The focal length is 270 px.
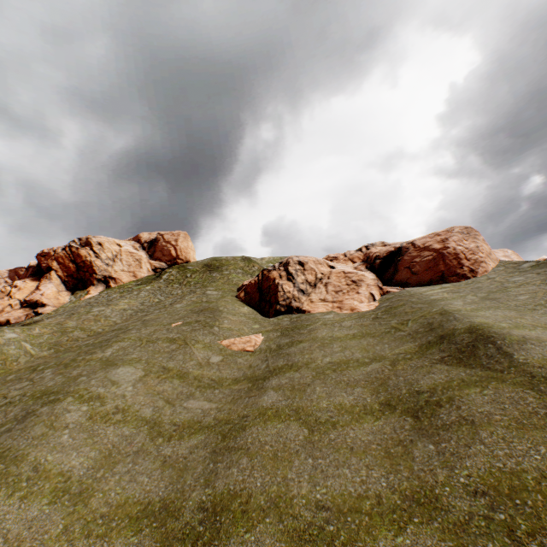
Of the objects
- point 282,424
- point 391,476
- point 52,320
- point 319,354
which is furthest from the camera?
point 52,320

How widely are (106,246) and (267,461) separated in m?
53.3

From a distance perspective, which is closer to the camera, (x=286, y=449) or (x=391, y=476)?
(x=391, y=476)

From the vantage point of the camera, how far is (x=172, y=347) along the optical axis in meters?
17.7

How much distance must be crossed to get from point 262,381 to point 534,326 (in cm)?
1085

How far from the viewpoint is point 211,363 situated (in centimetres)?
1584

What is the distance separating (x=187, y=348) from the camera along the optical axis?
17312 millimetres

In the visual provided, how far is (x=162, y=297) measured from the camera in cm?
3697

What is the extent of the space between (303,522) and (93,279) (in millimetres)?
50894

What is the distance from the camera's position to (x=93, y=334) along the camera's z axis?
2512cm

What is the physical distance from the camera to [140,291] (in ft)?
133

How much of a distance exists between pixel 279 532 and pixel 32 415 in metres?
11.8

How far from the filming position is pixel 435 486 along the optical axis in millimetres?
5586

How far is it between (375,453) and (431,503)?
1.70 metres

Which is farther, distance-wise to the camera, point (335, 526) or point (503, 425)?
point (503, 425)

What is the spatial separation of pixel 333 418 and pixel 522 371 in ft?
18.2

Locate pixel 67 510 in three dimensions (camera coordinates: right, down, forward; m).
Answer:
(-5.59, 6.45, 7.44)

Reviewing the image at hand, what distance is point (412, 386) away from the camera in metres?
8.89

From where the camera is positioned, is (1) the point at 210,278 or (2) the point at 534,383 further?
(1) the point at 210,278

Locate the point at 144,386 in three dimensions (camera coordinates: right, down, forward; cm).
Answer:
(-630, 554, 1339)

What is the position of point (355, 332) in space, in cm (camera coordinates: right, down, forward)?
(461, 336, 1546)

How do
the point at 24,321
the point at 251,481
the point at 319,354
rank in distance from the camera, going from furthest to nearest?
the point at 24,321 → the point at 319,354 → the point at 251,481

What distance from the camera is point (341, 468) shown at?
6754 millimetres
